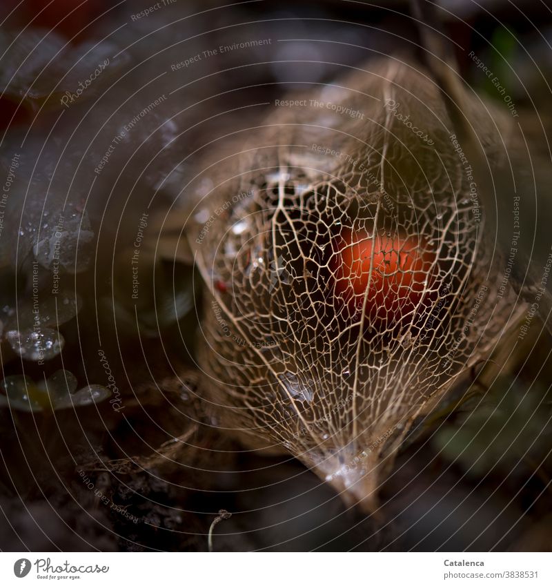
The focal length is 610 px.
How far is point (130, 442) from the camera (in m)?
0.078
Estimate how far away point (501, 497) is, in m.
0.081
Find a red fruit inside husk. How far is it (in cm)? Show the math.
Pixel: (385, 274)
Edges: (330, 264), (432, 281)
Size in pixels = sqrt((432 - 330)**2 + (281 - 264)**2) = 103 px
Real size ~ 1.3 cm
Depth = focal length * real size / size in pixels = 610 * 1.3 / 103 = 7.7 cm
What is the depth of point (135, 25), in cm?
7.6
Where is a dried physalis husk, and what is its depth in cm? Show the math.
Pixel: (346, 273)
Edges: (305, 463), (391, 59)
Size in pixels = sqrt((391 - 305)**2 + (463 - 59)**2) = 413 px
Real size ~ 5.1 cm
Depth = focal length * real size / size in pixels = 610 * 5.1 / 413 = 7.5 cm
